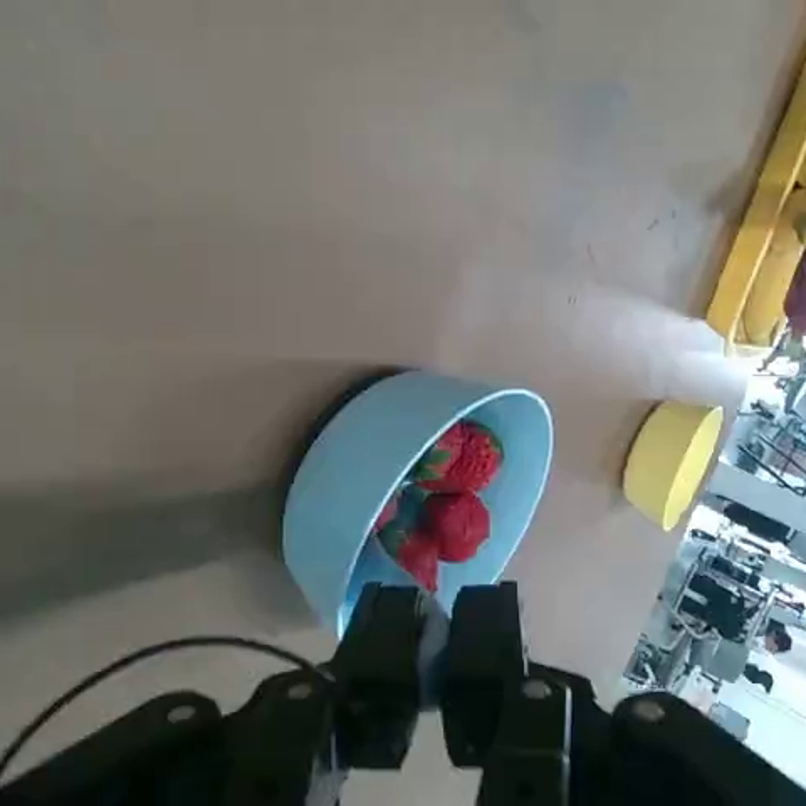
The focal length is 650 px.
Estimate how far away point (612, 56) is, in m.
0.291
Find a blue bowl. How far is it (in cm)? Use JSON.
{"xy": [360, 460], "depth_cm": 20.2}
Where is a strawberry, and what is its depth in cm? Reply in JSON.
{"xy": [455, 519], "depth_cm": 26.0}
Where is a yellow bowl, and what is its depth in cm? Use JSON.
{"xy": [675, 440], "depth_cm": 52.7}
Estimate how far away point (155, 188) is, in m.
0.151
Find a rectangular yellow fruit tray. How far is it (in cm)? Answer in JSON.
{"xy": [732, 277], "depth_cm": 56.4}
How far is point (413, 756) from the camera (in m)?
0.426
